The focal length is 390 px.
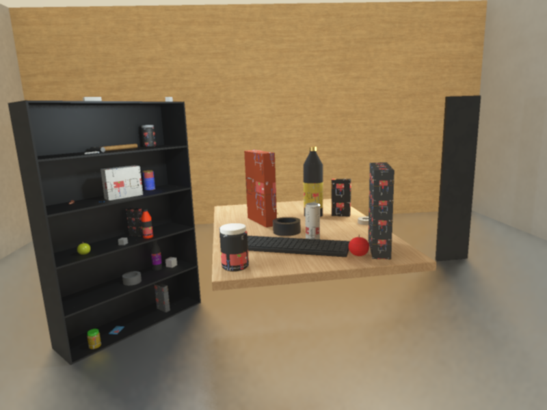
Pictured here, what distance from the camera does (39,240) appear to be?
2.014 metres

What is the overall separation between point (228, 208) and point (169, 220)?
0.931 meters

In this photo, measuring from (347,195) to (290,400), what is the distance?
0.968 metres

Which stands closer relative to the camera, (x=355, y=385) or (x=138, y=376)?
(x=355, y=385)

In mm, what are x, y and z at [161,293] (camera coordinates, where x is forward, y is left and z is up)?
(2582, 752, -592)

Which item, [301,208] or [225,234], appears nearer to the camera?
[225,234]

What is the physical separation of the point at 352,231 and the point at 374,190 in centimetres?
36.8

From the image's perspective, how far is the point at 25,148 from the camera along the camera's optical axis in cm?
189.1

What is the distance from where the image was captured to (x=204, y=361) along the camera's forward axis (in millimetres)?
2072

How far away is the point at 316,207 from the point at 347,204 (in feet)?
1.245

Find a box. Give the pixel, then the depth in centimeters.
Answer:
[341,197], 171.2 centimeters

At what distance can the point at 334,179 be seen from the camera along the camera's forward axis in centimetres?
171.5

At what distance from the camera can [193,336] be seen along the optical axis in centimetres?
231.1

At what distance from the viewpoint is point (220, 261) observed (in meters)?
1.238

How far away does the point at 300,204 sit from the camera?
1994mm

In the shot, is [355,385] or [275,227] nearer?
[275,227]

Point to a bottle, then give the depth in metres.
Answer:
(313, 180), 1.691 metres

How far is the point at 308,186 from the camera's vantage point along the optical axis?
67.04 inches

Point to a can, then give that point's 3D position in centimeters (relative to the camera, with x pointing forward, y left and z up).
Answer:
(312, 221), at (138.3, -14.1, -5.8)

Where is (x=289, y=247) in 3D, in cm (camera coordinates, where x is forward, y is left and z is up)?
(130.0, -5.4, -14.2)
